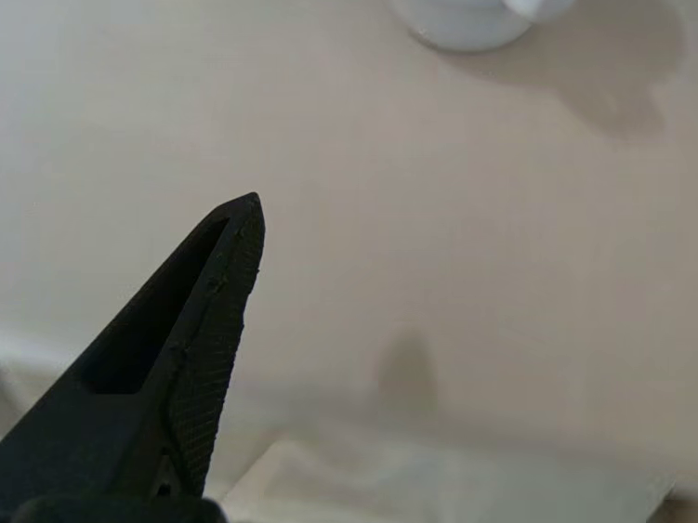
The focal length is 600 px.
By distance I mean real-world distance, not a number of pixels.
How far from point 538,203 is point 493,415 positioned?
0.236 ft

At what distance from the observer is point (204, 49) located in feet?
0.808

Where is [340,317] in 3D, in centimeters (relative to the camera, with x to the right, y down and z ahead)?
(-0.2, 1.6, 18.3)

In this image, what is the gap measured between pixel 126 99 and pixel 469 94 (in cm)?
12.6

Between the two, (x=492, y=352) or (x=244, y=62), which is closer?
(x=492, y=352)

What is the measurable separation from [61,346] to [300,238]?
0.075 meters

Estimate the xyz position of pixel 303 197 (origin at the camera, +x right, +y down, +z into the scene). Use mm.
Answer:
(-14, -21, 206)

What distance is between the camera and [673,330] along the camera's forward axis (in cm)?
16.7

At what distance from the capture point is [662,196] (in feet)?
0.623

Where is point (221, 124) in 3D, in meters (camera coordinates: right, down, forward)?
(-0.044, -0.049, 0.226)

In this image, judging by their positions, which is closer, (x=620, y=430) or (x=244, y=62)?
(x=620, y=430)

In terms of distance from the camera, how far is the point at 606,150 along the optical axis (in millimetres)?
202

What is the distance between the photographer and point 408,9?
225 mm

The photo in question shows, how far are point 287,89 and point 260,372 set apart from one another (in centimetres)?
10.9

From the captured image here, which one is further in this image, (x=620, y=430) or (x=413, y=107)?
(x=413, y=107)

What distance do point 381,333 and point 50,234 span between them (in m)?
0.112

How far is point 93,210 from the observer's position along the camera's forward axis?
0.212 metres

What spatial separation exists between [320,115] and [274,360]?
0.093 m

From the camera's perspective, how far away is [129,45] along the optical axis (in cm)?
25.1

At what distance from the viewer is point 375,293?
0.608 feet

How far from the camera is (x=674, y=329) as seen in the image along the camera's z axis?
6.60 inches
